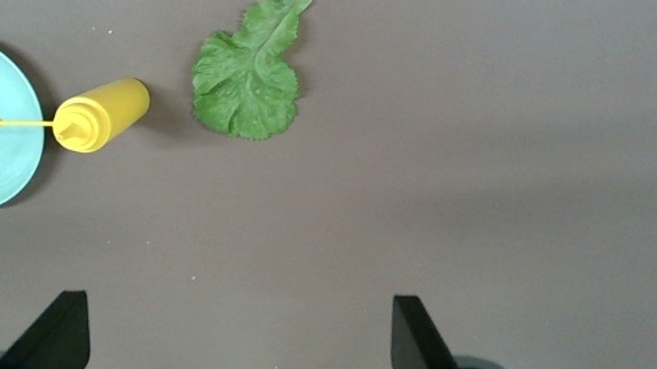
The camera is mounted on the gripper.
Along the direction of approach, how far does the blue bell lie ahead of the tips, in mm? There isn't a blue bell in this view.
Please report the distance between the fingertips and the leaf. Answer in mm. I'd put it at 396 mm.
How far apart are the jaw tips and the bottle, in mm? Distance is 304 mm.
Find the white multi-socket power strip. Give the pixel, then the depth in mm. I don't see a white multi-socket power strip.
